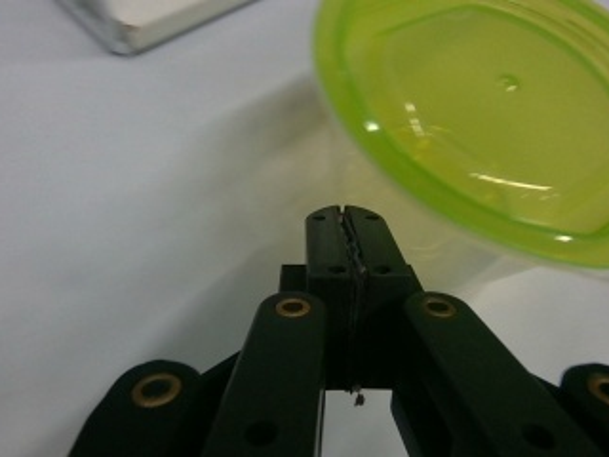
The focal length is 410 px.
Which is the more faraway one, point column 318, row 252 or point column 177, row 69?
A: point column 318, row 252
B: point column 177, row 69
B
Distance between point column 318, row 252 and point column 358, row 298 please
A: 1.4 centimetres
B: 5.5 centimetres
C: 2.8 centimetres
A
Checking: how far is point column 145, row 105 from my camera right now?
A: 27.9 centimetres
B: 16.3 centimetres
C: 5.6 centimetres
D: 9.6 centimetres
B
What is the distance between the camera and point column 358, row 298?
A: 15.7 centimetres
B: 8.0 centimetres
B
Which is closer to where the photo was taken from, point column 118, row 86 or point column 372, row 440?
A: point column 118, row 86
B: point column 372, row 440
B
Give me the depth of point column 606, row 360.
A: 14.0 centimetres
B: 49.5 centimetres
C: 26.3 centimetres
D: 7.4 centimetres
A
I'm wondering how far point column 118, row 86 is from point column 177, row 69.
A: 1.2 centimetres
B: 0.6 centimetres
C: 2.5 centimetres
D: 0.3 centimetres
C
